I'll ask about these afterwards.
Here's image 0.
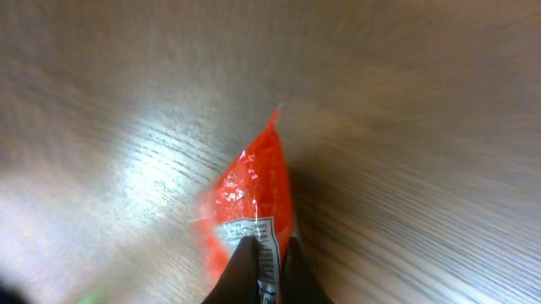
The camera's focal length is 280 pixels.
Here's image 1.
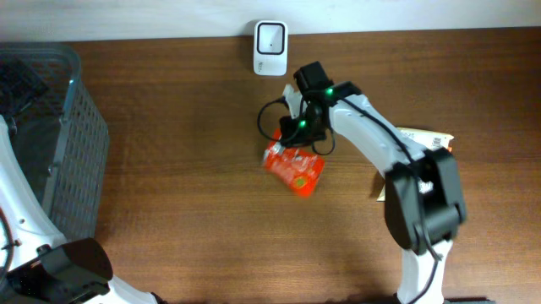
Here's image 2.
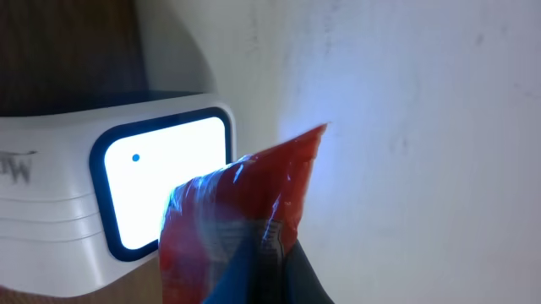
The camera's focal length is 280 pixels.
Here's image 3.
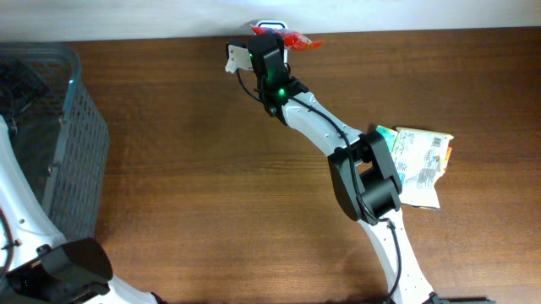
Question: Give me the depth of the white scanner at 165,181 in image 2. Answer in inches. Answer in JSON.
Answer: {"value_in": 6.0}

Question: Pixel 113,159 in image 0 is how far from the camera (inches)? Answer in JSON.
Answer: {"value_in": 8.5}

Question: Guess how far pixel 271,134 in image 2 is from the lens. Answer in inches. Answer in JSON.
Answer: {"value_in": 8.7}

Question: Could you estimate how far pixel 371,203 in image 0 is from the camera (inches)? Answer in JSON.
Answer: {"value_in": 5.4}

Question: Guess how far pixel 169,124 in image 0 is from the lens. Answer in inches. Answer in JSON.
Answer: {"value_in": 7.2}

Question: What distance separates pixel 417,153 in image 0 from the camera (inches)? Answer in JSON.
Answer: {"value_in": 4.8}

